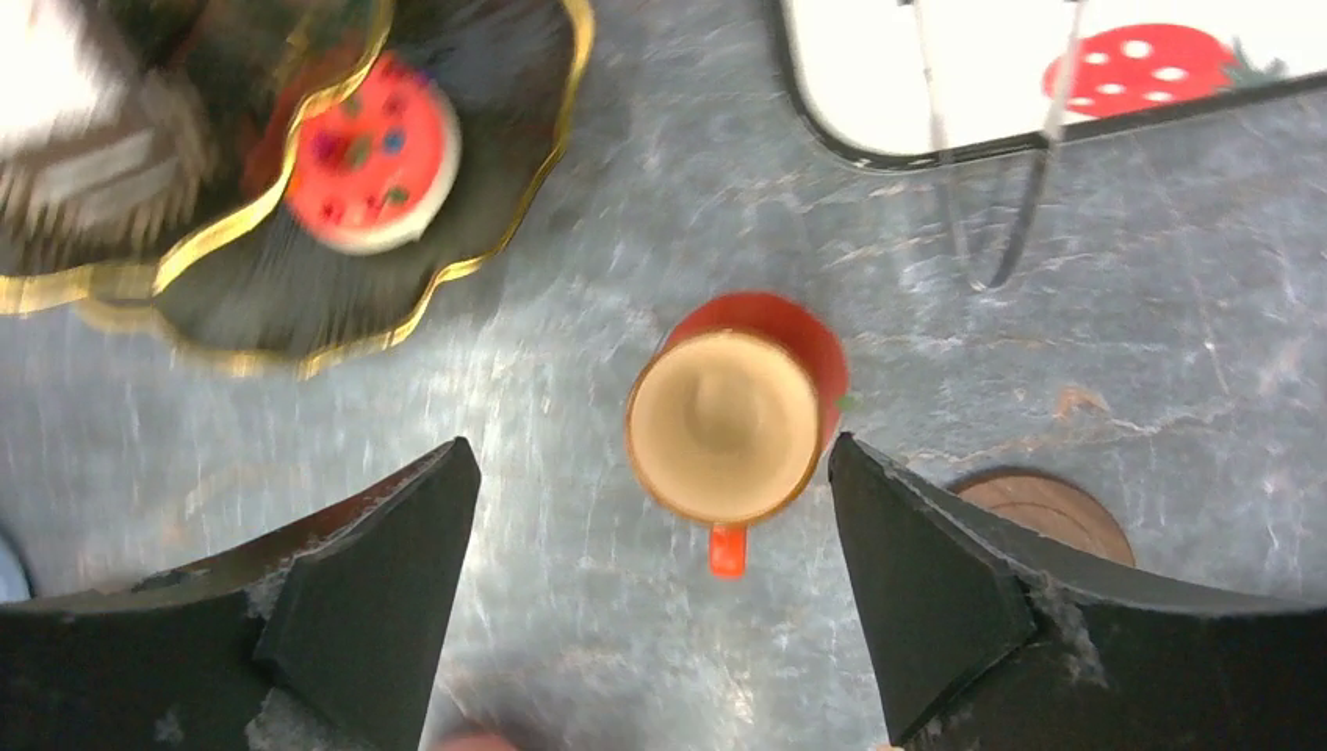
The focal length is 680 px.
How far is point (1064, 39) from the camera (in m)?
0.251
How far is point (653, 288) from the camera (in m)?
0.276
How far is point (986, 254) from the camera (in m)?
0.264
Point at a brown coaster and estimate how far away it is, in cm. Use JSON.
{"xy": [1025, 496], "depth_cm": 26.0}
